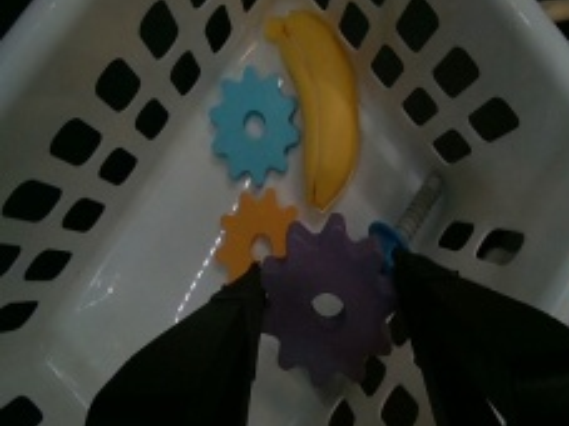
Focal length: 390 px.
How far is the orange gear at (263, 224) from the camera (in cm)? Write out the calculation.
Physical size ≈ 4.4 cm
Opposite edges: (223, 243), (293, 210)
Apparent size = √((293 - 223)² + (243 - 210)²) = 77 px
Depth = focal length × physical size / apparent size = 390 × 4.4 / 77 = 22.3 cm
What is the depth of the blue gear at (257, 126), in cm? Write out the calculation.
Physical size ≈ 4.6 cm
Opposite edges: (216, 126), (294, 126)
Apparent size = 294 - 216 = 78 px
Depth = focal length × physical size / apparent size = 390 × 4.6 / 78 = 23.0 cm
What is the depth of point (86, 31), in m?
0.140
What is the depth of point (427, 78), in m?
0.201
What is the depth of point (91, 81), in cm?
15.4
